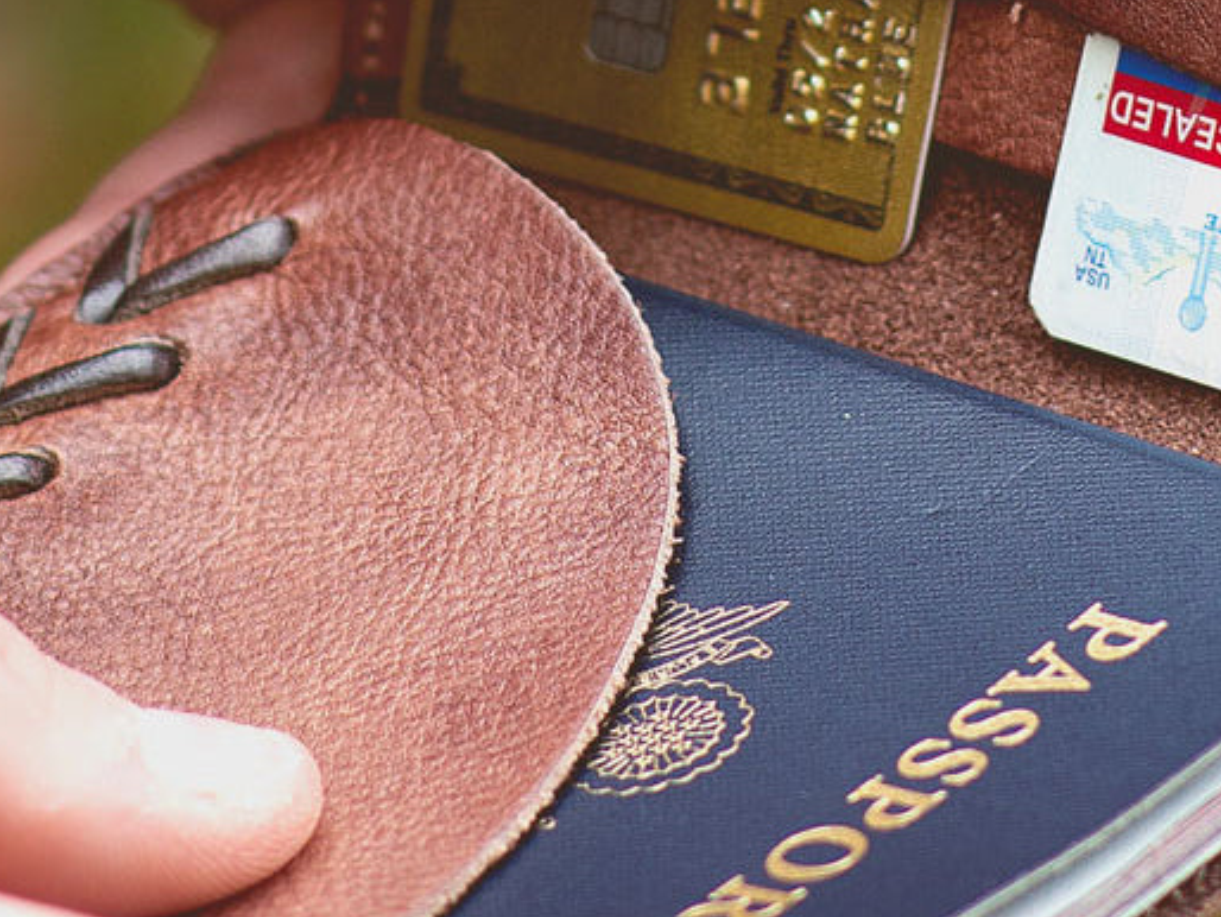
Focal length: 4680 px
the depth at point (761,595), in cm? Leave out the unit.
42.8
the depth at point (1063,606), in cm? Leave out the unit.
42.0
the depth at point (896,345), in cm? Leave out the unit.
46.6
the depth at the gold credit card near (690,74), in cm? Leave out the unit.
48.1
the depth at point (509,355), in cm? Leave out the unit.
45.7
